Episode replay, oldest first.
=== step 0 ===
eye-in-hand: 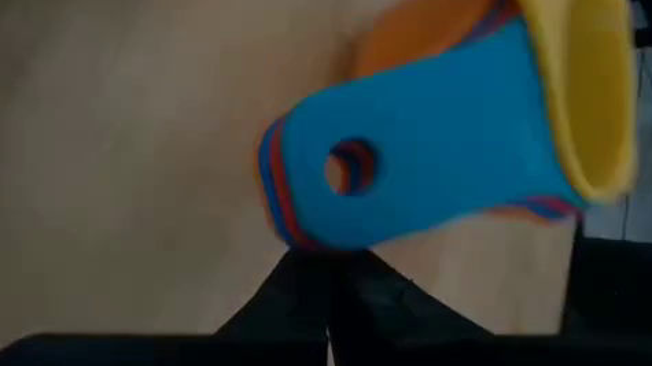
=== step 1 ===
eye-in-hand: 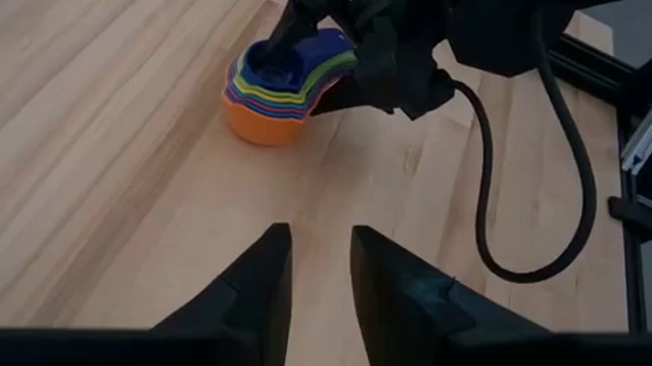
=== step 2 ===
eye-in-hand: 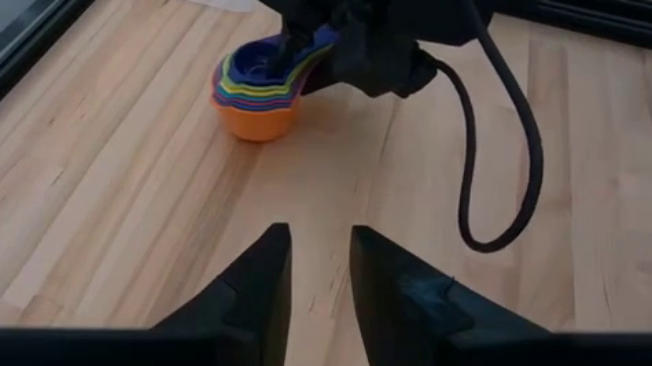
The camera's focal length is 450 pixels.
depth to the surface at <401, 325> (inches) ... 3.0
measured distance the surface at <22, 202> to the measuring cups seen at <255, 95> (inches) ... 9.0
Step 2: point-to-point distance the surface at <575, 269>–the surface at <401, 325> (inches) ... 15.3
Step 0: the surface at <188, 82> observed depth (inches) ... 4.4
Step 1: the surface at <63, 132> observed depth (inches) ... 14.2
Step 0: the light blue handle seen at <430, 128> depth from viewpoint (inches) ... 3.5
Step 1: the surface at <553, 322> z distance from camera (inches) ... 16.9
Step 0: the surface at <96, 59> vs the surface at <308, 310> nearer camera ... surface at <308, 310>
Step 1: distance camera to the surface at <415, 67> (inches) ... 12.3
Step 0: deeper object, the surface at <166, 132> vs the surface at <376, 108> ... surface at <166, 132>
